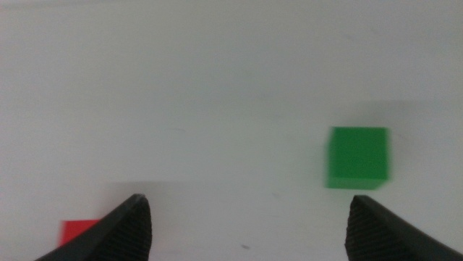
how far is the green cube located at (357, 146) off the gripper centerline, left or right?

right 11.0 cm

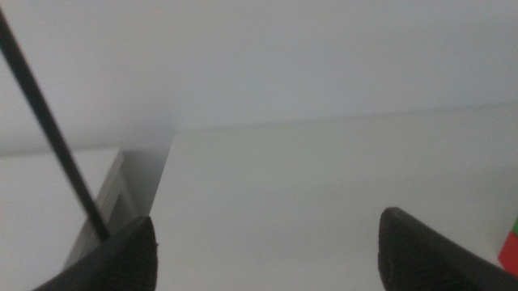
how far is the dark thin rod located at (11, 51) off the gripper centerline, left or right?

left 26.6 cm

